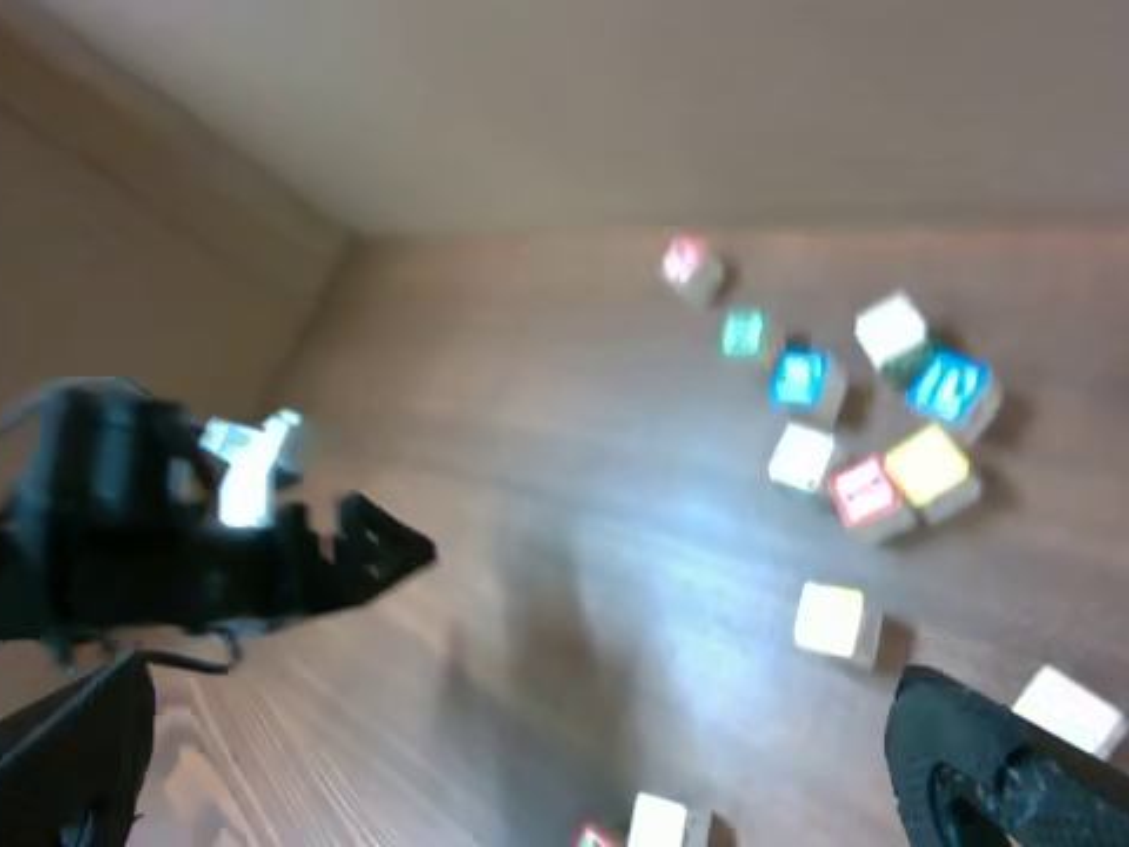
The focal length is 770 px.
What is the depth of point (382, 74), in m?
0.603
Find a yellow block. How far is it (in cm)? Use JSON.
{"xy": [930, 471], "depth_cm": 37.7}
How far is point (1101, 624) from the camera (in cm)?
33.1
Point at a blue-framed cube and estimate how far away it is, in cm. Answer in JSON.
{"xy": [956, 396], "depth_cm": 38.3}
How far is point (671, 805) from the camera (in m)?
0.389
